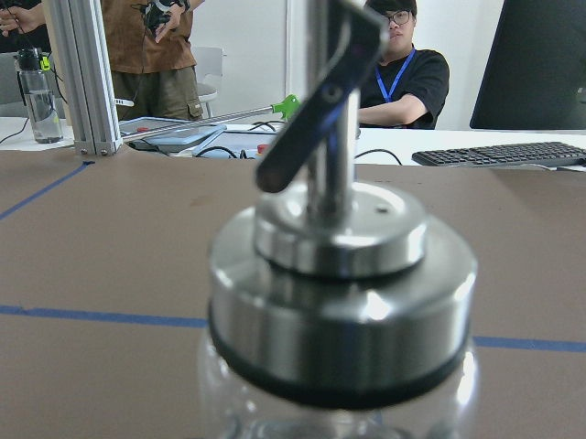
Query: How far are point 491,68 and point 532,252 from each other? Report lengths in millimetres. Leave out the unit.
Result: 396
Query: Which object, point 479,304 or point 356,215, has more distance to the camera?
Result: point 479,304
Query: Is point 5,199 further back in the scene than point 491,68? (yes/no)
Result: no
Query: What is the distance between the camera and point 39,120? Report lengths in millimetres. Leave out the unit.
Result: 1103
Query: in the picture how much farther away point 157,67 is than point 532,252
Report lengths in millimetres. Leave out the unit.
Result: 1206
